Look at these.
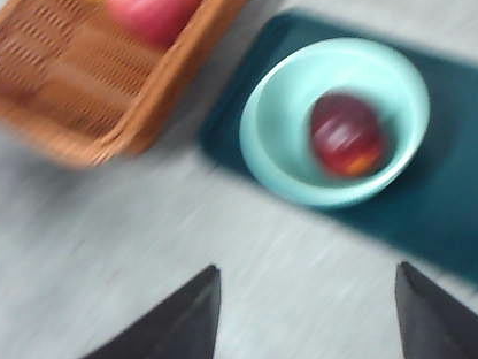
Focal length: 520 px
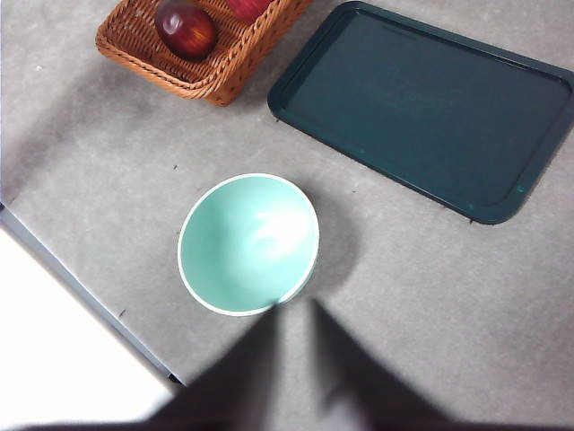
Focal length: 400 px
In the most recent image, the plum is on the left.
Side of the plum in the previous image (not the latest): right.
